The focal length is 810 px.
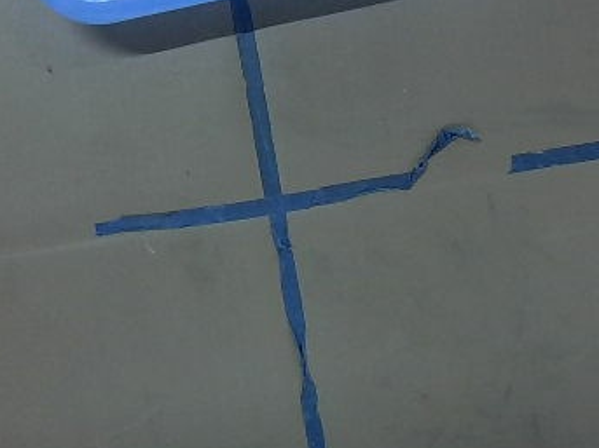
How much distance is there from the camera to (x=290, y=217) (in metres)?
0.458

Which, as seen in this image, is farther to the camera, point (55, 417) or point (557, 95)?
point (55, 417)

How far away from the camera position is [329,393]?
1.535ft

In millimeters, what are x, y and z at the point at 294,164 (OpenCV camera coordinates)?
(-3, -33, 454)

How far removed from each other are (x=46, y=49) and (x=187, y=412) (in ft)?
0.720

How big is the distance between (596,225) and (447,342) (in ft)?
0.354

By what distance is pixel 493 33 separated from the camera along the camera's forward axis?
1.445 ft

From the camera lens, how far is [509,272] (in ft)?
1.491

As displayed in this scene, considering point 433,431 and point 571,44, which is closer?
point 571,44

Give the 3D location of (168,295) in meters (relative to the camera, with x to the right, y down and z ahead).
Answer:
(-0.074, 0.041, 0.466)

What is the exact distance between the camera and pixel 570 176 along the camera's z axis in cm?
44.7

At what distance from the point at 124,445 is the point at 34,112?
0.197 meters

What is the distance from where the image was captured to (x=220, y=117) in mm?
454

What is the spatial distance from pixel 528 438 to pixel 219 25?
295 millimetres

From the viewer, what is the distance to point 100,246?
1.526ft

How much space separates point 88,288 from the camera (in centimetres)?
46.8

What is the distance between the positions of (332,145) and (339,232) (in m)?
0.050

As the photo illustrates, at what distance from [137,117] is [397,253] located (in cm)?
16.5

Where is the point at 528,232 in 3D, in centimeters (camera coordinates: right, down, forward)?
(13.0, 0.5, 45.2)

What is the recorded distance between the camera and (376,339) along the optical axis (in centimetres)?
46.3

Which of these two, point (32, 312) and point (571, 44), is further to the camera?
point (32, 312)
